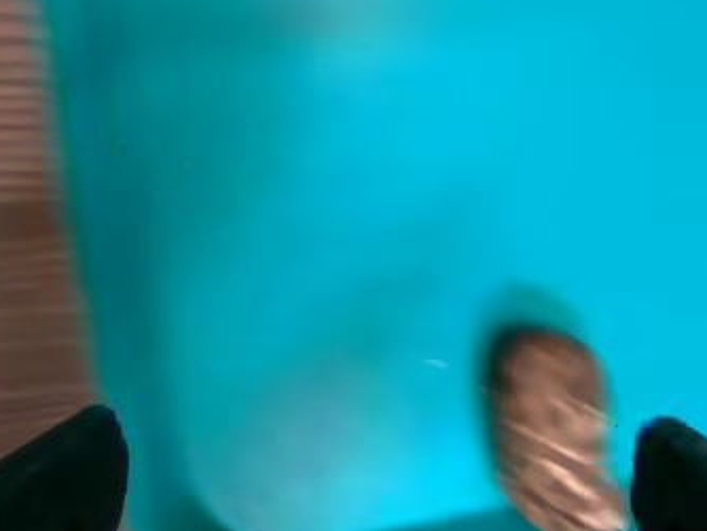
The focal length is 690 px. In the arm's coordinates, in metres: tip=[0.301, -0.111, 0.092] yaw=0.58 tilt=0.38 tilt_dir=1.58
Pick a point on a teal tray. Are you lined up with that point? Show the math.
Teal tray: at (589, 75)
Going straight down, the gripper lands at: (305, 275)
Offset right in the picture ≈ 0.082 m
Offset up in the picture ≈ 0.056 m
Picture right, in the arm's axes = (cos(yaw), sin(yaw)) = (cos(0.58), sin(0.58)) = (0.836, 0.548)
Picture up, in the arm's axes = (-sin(yaw), cos(yaw)) = (-0.548, 0.836)
Move = offset right × picture right + offset up × picture up = 0.082 × (0.836, 0.548) + 0.056 × (-0.548, 0.836) = (0.038, 0.092) m
New position = tip + move = (0.301, -0.111) + (0.038, 0.092) = (0.339, -0.019) m
Distance to move = √(0.038² + 0.092²) = 0.100 m
Lined up (within 0.02 m)? 0.100 ≥ 0.02, so no
